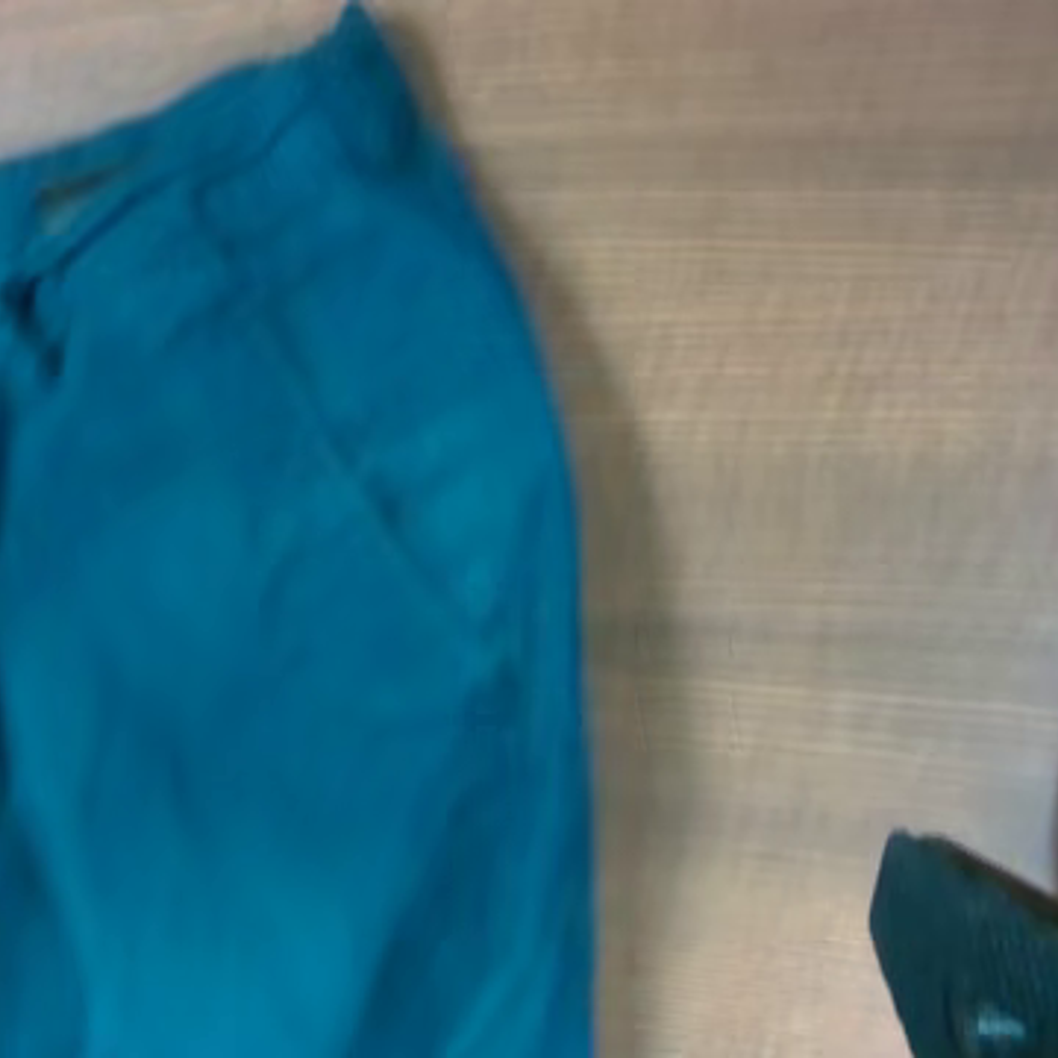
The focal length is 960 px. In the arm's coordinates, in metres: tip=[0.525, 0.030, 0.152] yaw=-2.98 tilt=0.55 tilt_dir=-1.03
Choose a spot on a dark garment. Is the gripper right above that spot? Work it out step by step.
Dark garment: at (66, 571)
Spot straight below the gripper: (574, 712)
Error right in the picture ≈ -0.152 m
Error up in the picture ≈ 0.036 m
Picture right, in the arm's axes = (cos(yaw), sin(yaw)) = (cos(-2.98), sin(-2.98)) = (-0.987, -0.161)
Picture up, in the arm's axes = (-sin(yaw), cos(yaw)) = (0.161, -0.987)
Move = error right × picture right + error up × picture up = -0.152 × (-0.987, -0.161) + 0.036 × (0.161, -0.987) = (0.156, -0.011) m
Target = tip + move = (0.525, 0.030) + (0.156, -0.011) = (0.681, 0.019) m
Length of the move = √(0.156² + (-0.011)²) = 0.156 m
Lined up (within 0.02 m)? 0.156 ≥ 0.02, so no
